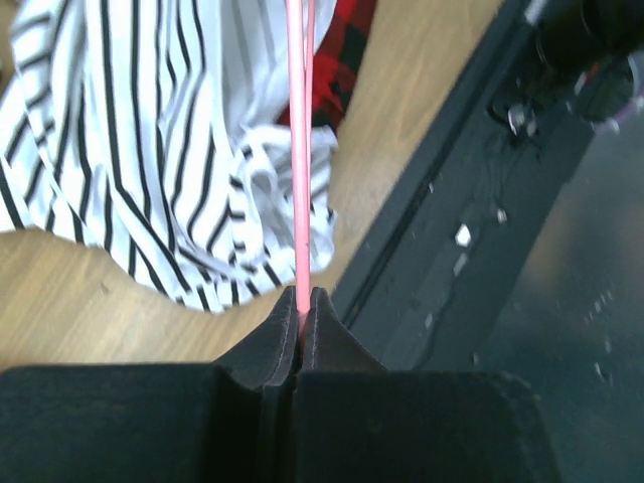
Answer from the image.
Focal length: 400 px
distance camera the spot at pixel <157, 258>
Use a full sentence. The spot at pixel <157, 258> lies at roughly 29.2 centimetres from the camera.
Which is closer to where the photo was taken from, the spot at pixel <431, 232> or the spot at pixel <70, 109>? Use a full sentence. Between the spot at pixel <431, 232> and the spot at pixel <70, 109>, the one more in the foreground is the spot at pixel <70, 109>.
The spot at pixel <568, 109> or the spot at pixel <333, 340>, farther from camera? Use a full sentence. Of the spot at pixel <568, 109> and the spot at pixel <333, 340>, the one with the larger depth is the spot at pixel <568, 109>.
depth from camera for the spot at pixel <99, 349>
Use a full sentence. The spot at pixel <99, 349> is at a depth of 31.2 centimetres.
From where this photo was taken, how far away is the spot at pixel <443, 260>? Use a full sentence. Seen from the camera, the spot at pixel <443, 260> lies at a depth of 37.1 centimetres.
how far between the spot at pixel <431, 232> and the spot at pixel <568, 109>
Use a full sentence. distance from the spot at pixel <431, 232> to the spot at pixel <568, 109> is roughly 19.9 centimetres
